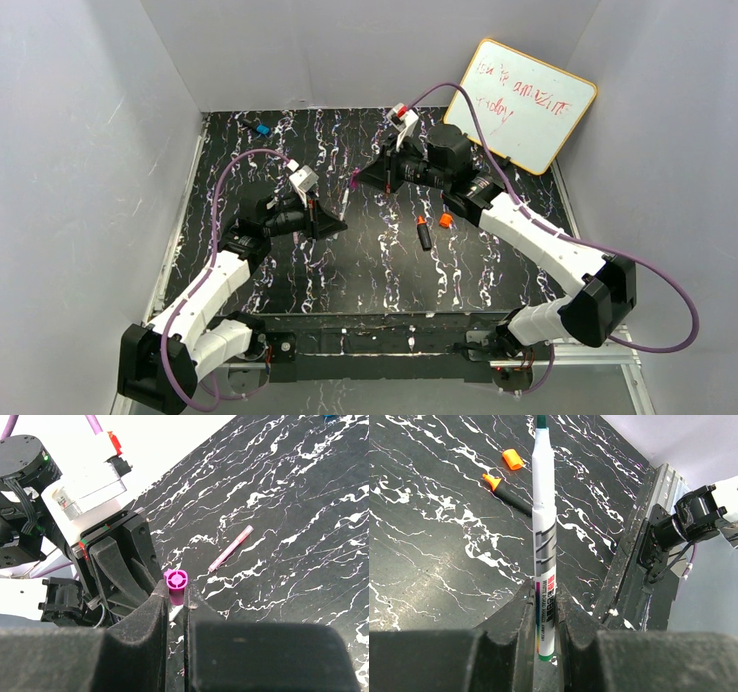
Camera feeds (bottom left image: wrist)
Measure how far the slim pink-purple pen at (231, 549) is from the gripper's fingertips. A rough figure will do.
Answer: 35 centimetres
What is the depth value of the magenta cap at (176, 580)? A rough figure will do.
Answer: 13 centimetres
